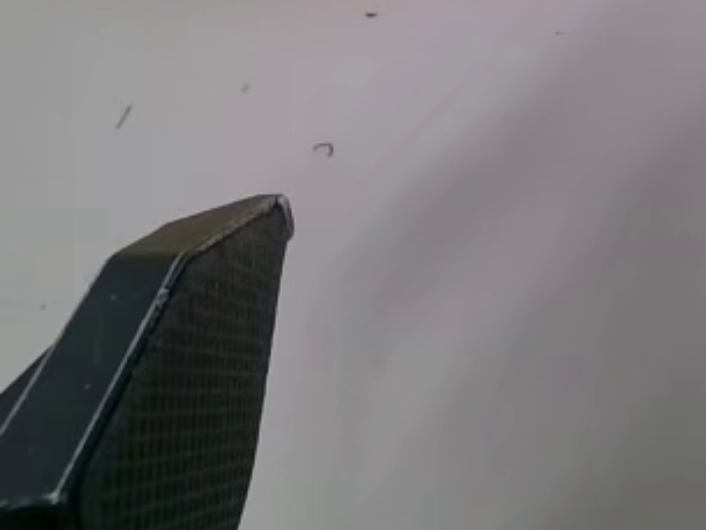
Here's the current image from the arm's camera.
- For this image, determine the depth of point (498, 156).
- 0.182 meters
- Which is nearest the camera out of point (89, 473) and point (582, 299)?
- Point (89, 473)
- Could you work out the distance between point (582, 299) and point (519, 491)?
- 0.037 meters
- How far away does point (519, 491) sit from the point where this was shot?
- 0.149 meters
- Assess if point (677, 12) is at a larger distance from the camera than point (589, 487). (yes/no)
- Yes
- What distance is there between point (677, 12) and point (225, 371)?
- 0.151 meters
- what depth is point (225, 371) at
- 0.086 meters
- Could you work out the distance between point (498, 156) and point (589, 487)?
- 0.067 meters
